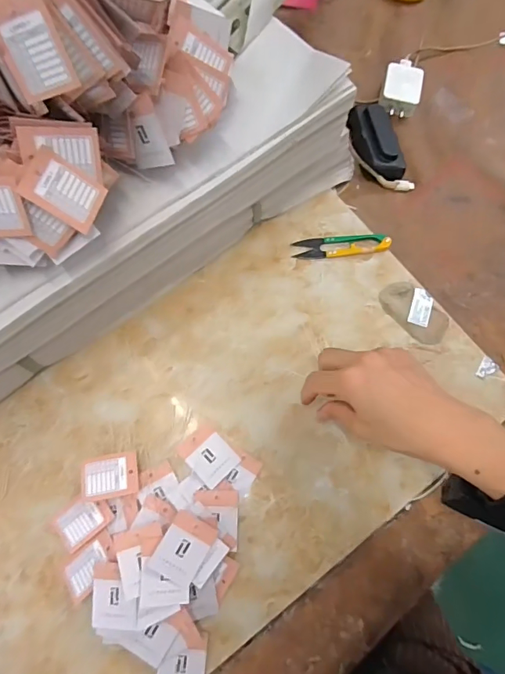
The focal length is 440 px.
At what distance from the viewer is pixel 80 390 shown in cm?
42.6

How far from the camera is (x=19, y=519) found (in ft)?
1.294

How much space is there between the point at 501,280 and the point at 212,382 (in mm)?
324

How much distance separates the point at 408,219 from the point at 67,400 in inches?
16.23

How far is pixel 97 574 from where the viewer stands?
0.365 metres

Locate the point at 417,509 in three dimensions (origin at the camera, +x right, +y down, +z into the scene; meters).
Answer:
(0.151, 0.158, 0.401)

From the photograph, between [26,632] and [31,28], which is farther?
[26,632]

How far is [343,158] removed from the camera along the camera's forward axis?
472 millimetres

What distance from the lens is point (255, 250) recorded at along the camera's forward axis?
47.0 cm

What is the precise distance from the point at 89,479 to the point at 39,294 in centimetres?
16.8

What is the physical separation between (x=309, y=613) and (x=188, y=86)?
17.16 inches

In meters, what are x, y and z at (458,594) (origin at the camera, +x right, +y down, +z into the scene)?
(0.461, 0.576, 0.980)

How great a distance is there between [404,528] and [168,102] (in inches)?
15.87

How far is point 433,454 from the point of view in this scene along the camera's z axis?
30.9 centimetres

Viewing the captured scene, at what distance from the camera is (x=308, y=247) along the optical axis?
471mm

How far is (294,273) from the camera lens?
462 mm

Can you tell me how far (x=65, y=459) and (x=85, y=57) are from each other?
1.070ft

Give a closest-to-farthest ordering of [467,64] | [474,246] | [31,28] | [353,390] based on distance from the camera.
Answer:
[31,28] < [353,390] < [474,246] < [467,64]

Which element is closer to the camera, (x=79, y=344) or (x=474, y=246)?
(x=79, y=344)

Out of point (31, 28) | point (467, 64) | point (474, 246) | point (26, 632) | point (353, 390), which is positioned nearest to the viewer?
point (31, 28)

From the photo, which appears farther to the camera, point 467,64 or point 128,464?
point 467,64

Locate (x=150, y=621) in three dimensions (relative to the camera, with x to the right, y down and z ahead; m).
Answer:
(-0.082, 0.229, 0.352)

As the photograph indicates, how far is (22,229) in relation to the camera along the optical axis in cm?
29.6
